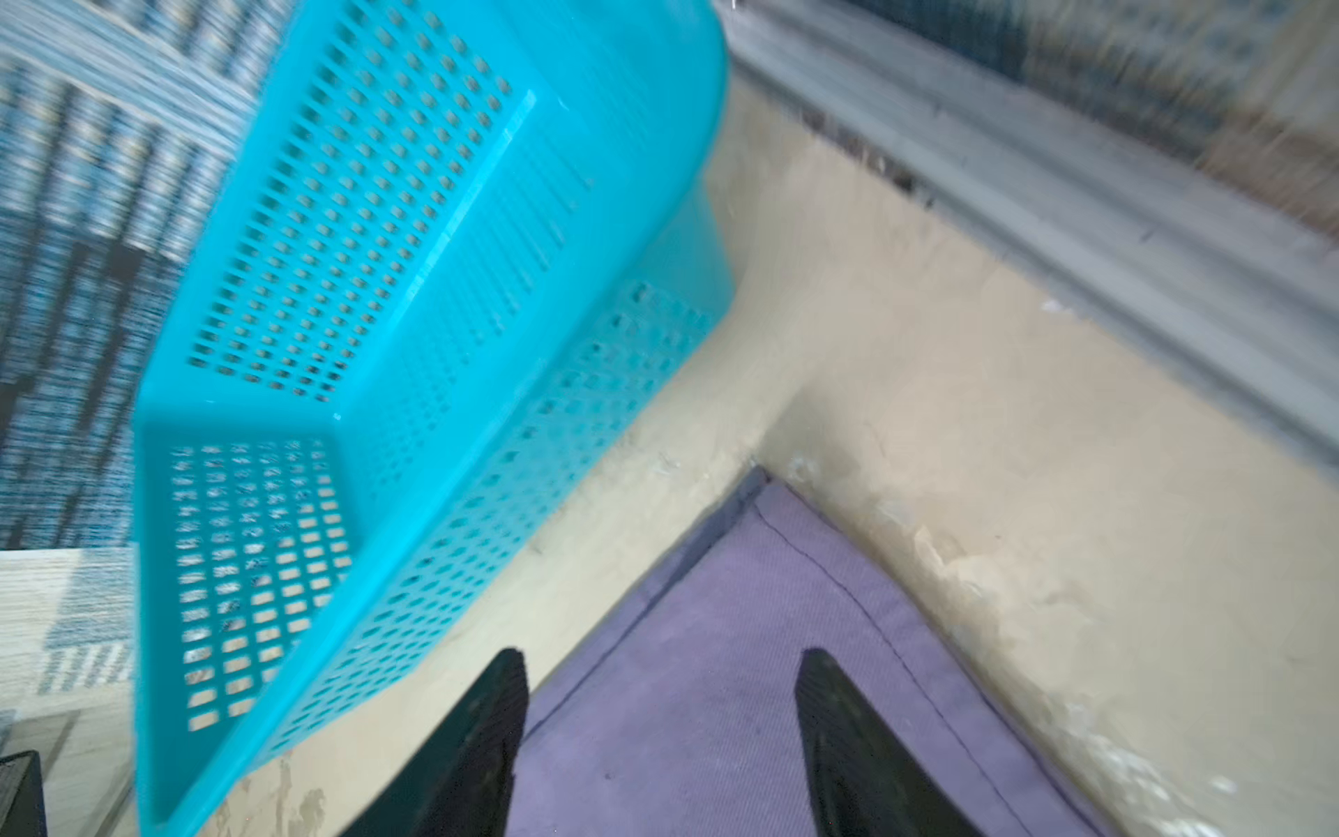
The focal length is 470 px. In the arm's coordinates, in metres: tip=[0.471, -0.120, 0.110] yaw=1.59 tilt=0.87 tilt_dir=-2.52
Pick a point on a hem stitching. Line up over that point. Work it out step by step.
Hem stitching: pixel (834, 572)
Where the gripper would land: (799, 610)
Gap right in the image ≈ 0.013 m
Gap up in the image ≈ 0.013 m
Image right, in the arm's axes = (cos(yaw), sin(yaw)) = (cos(1.59), sin(1.59)) = (-0.019, 1.000)
Image up, in the arm's axes = (-sin(yaw), cos(yaw)) = (-1.000, -0.019)
Move = gap right × image right + gap up × image up = 0.013 × (-0.019, 1.000) + 0.013 × (-1.000, -0.019) = (-0.013, 0.013) m
New position = tip + move = (0.471, -0.120) + (-0.013, 0.013) = (0.458, -0.107) m
Length of the move = √((-0.013)² + 0.013²) = 0.018 m
Already lined up (within 0.02 m)? 0.018 < 0.02, so yes
